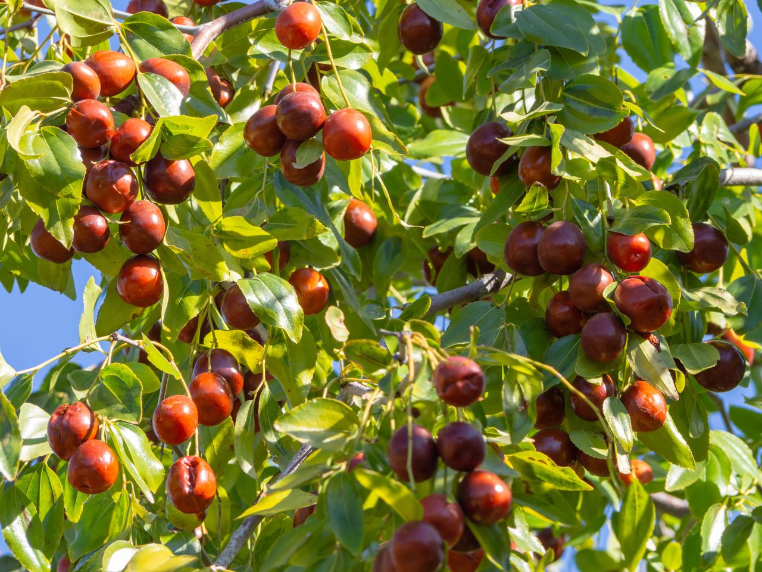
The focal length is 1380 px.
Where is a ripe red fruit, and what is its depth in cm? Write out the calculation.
Pixel: (643, 302)
Endpoints: (621, 282), (666, 323)
Size in the image = √((666 − 621)² + (323 − 282)²) = 61 px
Real size ≈ 3.0 cm
Distance from the camera = focal length × real size ÷ size in the image = 1380 × 3.0 ÷ 61 = 67.9 cm
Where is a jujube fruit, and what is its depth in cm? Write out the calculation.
Pixel: (484, 497)
Endpoints: (465, 476), (503, 518)
Size in the image = √((503 − 465)² + (518 − 476)²) = 57 px
Real size ≈ 2.4 cm
Distance from the camera = focal length × real size ÷ size in the image = 1380 × 2.4 ÷ 57 = 58.1 cm
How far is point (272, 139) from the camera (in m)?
0.733
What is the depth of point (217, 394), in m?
0.729
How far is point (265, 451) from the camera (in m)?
0.789
